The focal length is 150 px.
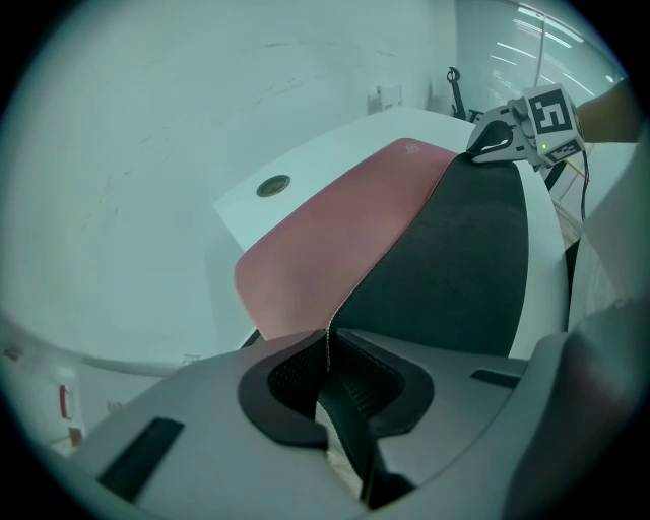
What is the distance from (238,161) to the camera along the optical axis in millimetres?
357

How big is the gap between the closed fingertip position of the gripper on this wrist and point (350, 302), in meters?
0.03

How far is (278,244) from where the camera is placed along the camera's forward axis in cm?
17.7

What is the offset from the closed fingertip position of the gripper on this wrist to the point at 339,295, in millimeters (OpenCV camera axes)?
(4, -21, 24)

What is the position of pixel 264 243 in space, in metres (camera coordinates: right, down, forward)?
(-0.077, -0.019, 0.182)

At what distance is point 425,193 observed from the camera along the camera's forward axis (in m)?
0.18

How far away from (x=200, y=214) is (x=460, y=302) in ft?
1.81

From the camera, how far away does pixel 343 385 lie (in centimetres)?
9.9

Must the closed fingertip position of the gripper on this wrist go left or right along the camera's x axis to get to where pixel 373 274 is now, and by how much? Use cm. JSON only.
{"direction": "right", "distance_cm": 3.4}

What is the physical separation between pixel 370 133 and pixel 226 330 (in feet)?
3.03

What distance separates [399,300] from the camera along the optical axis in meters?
0.12

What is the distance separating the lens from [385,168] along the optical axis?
0.22m

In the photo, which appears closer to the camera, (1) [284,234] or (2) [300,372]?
(2) [300,372]

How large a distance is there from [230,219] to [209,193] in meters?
0.22

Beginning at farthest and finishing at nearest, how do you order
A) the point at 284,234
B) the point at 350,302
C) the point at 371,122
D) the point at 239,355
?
the point at 371,122 → the point at 284,234 → the point at 350,302 → the point at 239,355

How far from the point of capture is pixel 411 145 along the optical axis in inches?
9.83

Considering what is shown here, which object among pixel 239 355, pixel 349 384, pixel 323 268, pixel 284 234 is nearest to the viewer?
pixel 239 355

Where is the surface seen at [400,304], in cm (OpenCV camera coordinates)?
(6.4, 4.0, 12.3)

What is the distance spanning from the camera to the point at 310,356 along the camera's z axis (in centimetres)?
8.6

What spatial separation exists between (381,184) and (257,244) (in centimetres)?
18.7

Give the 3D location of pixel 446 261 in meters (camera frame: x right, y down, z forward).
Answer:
(0.119, 0.003, 0.130)

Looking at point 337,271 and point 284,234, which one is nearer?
point 337,271

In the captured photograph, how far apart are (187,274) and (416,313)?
22.55 inches

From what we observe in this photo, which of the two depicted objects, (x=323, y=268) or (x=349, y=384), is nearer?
(x=349, y=384)

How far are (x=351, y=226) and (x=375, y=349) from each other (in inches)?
4.98

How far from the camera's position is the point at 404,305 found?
0.12m

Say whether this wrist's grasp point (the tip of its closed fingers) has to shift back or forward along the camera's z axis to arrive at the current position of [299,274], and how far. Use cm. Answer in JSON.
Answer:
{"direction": "forward", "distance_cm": 4.2}
